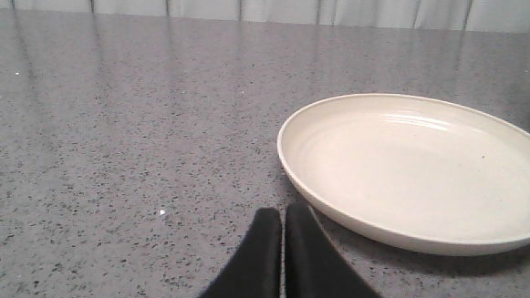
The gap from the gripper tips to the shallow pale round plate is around 9.2 in.
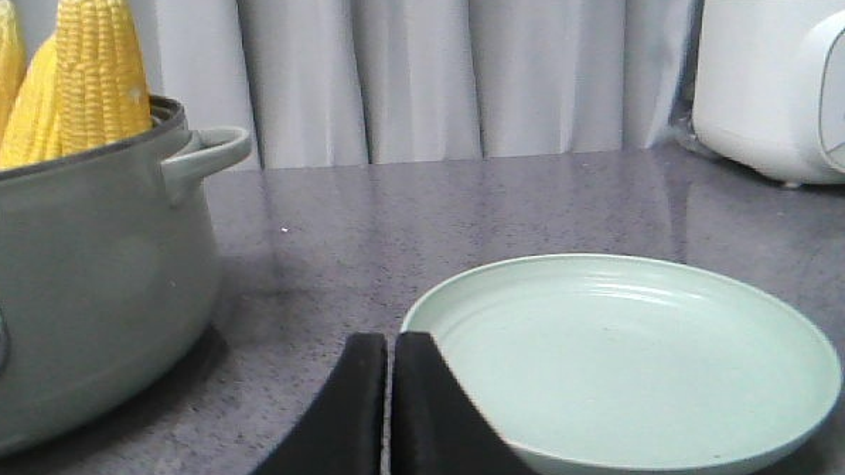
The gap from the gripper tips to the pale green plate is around 10.2 in.
